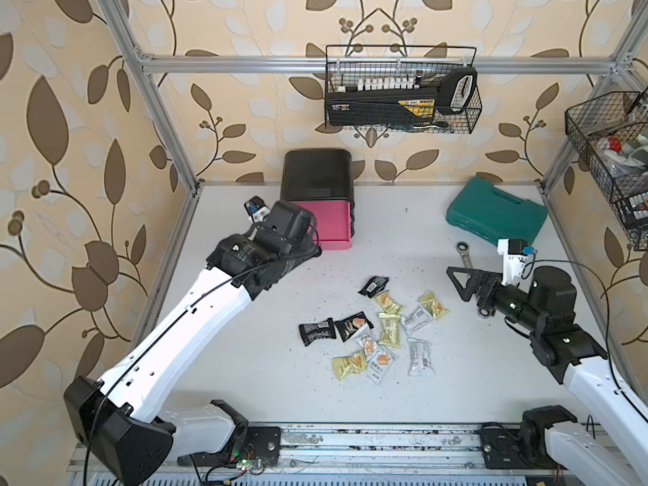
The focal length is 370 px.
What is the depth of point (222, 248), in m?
0.504
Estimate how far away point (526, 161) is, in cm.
119.5
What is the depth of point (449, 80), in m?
0.849
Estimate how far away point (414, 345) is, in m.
0.877
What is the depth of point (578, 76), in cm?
97.2
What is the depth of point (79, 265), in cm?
76.5
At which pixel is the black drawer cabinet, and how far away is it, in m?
(309, 174), 1.073 m
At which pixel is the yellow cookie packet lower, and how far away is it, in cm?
(343, 366), 83.7 cm
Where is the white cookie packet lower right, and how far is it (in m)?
(420, 365), 0.846 m
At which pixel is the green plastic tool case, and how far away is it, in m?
(487, 211), 1.089 m
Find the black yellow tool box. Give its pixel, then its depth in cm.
(426, 104), 83.3 cm
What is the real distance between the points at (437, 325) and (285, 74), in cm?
74.8
